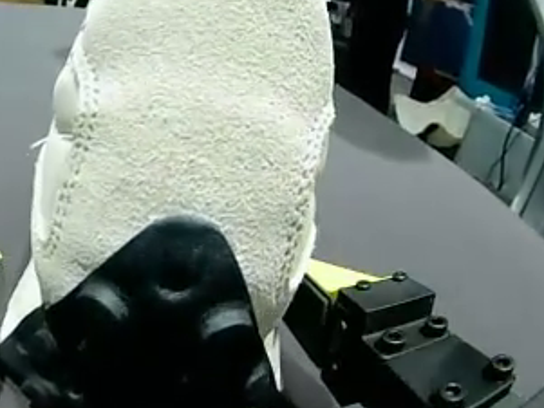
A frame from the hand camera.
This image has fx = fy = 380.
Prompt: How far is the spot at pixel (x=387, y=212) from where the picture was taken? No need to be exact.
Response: 259 mm

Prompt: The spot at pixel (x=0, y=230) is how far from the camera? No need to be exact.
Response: 136 mm

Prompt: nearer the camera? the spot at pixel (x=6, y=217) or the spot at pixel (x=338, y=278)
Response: the spot at pixel (x=338, y=278)

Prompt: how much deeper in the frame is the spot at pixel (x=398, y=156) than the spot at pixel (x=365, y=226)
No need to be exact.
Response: 132 mm

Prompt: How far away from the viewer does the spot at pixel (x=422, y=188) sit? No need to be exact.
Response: 312 mm

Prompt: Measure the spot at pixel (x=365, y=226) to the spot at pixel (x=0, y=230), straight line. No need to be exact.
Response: 199 mm

